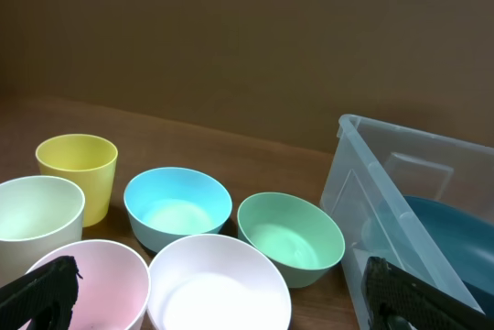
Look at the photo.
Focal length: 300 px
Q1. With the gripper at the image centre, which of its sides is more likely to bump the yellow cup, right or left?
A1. left

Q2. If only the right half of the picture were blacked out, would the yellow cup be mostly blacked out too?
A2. no

